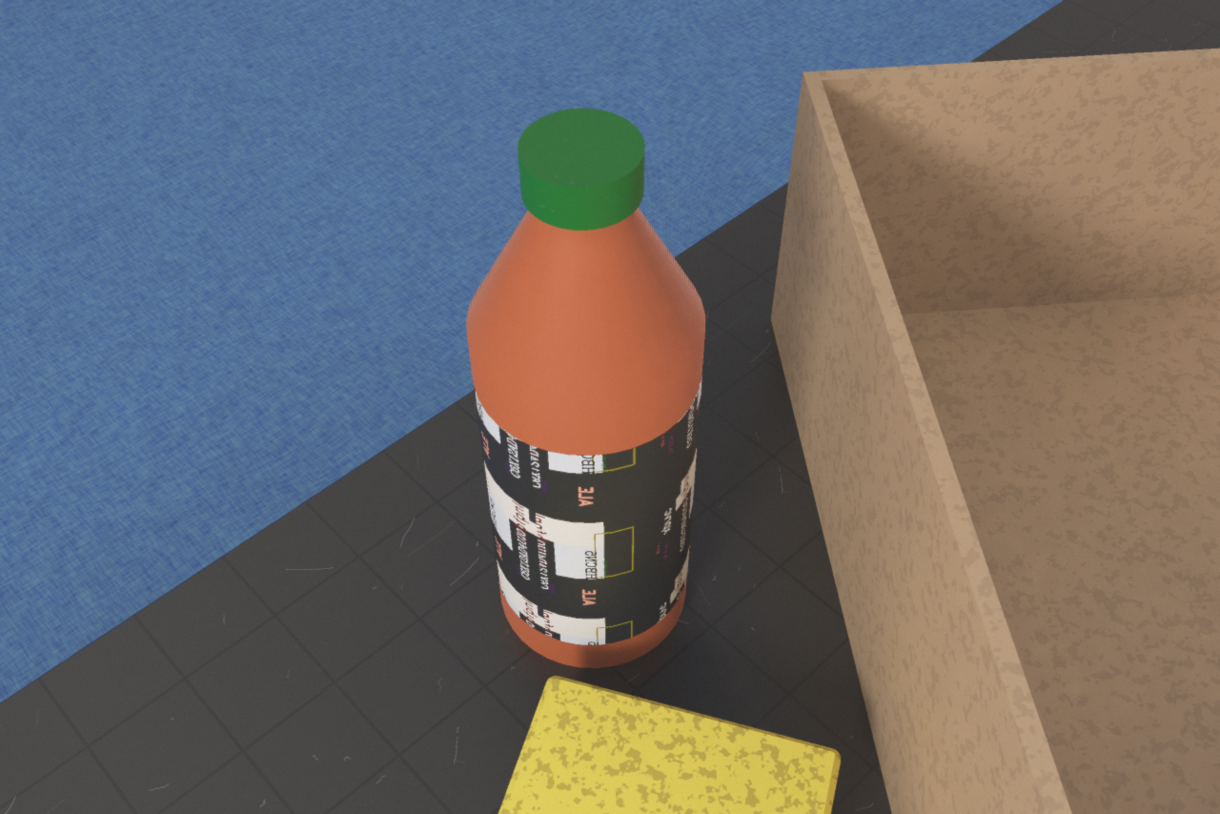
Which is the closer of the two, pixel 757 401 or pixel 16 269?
pixel 757 401

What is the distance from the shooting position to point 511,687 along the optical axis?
0.413 m

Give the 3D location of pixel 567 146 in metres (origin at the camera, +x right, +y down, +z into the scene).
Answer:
(-0.010, -0.061, 0.296)

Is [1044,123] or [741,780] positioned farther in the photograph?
[1044,123]

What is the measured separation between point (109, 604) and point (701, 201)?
2.753 feet

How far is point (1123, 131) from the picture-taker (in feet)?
1.504

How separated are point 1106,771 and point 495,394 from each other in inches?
8.87

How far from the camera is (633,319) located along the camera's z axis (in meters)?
0.313

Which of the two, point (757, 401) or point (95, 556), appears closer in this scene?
point (757, 401)

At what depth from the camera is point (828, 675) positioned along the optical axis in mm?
415

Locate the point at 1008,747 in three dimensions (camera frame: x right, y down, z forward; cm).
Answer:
(8.8, 7.5, 27.9)

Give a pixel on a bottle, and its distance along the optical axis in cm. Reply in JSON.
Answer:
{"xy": [588, 399], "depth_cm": 31.7}

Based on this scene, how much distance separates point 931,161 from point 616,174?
21.1 cm

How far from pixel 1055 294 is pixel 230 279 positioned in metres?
1.175

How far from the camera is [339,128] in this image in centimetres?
169.6

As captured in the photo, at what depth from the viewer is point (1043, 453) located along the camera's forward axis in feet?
1.550

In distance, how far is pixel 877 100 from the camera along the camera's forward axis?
438 millimetres

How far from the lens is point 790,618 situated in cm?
43.0
